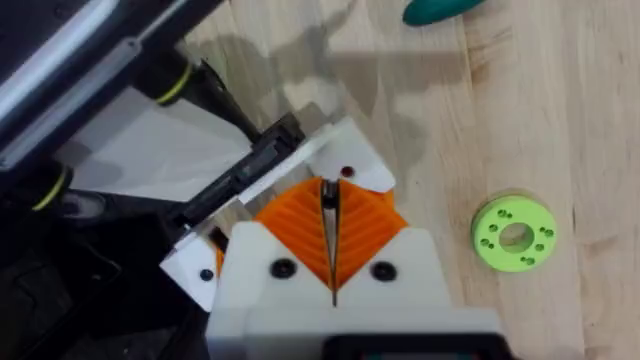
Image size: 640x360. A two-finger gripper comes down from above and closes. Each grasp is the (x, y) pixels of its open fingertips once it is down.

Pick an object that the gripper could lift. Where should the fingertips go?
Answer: [[472, 260], [508, 232]]

